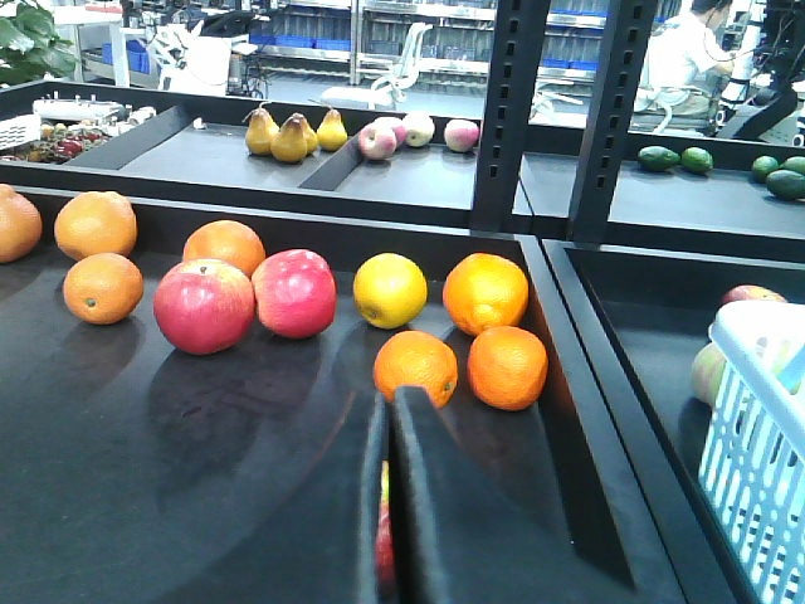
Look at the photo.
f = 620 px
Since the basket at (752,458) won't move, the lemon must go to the right in the image to meet it.
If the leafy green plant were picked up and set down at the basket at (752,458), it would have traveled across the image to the right.
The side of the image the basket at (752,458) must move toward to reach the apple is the left.
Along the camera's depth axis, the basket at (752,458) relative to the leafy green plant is closer.
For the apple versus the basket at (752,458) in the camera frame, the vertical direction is up.
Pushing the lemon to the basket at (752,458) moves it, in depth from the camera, closer
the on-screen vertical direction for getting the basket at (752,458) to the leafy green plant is up
